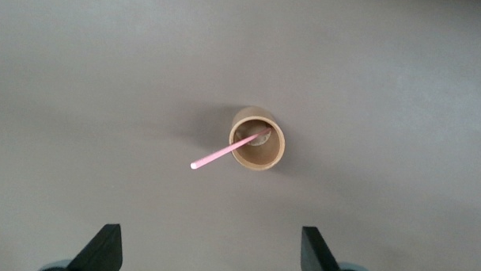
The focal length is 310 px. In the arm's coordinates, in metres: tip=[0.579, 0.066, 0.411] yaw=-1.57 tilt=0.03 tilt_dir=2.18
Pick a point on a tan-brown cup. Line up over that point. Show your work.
Tan-brown cup: pixel (261, 156)
Where the gripper would land: (230, 136)
Offset right in the image ~ 0.049 m
Offset up in the image ~ -0.043 m
Image right, in the arm's axes = (cos(yaw), sin(yaw)) = (cos(-1.57), sin(-1.57)) = (0.001, -1.000)
Image up, in the arm's axes = (-sin(yaw), cos(yaw)) = (1.000, 0.001)
Move = offset right * image right + offset up * image up = 0.049 * (0.001, -1.000) + (-0.043) * (1.000, 0.001) = (-0.043, -0.049) m
Goal = tip + move = (0.579, 0.066) + (-0.043, -0.049) = (0.536, 0.017) m
Distance to move = sqrt((-0.043)**2 + (-0.049)**2) = 0.065 m
Lined up to begin with (within 0.02 m)? 0.065 >= 0.02, so no
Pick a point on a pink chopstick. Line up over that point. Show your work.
Pink chopstick: pixel (215, 155)
Where the gripper would land: (230, 136)
Offset right in the image ~ -0.020 m
Offset up in the image ~ -0.021 m
Image right, in the arm's axes = (cos(yaw), sin(yaw)) = (cos(-1.57), sin(-1.57)) = (0.001, -1.000)
Image up, in the arm's axes = (-sin(yaw), cos(yaw)) = (1.000, 0.001)
Move = offset right * image right + offset up * image up = -0.020 * (0.001, -1.000) + (-0.021) * (1.000, 0.001) = (-0.021, 0.020) m
Goal = tip + move = (0.579, 0.066) + (-0.021, 0.020) = (0.558, 0.086) m
Distance to move = sqrt((-0.021)**2 + 0.020**2) = 0.029 m
Lined up to begin with (within 0.02 m)? 0.029 >= 0.02, so no
